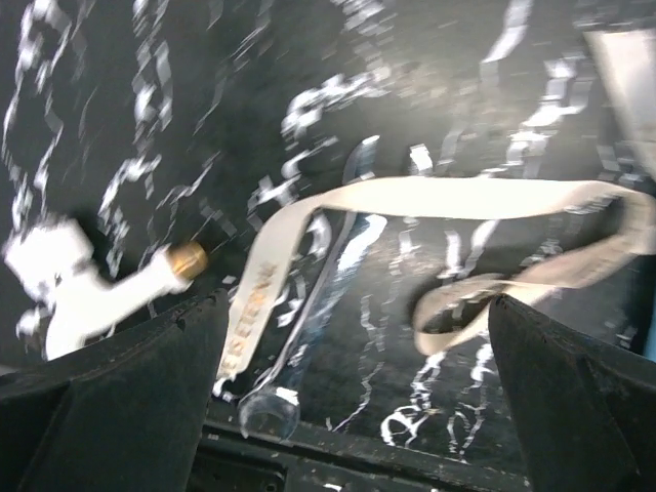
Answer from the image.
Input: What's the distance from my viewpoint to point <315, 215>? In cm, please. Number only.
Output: 27.6
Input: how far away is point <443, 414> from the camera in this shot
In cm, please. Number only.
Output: 31.1
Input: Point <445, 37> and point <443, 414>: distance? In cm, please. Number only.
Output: 24.9
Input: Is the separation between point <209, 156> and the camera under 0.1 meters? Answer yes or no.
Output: no
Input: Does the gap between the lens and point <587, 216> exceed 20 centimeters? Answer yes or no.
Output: yes
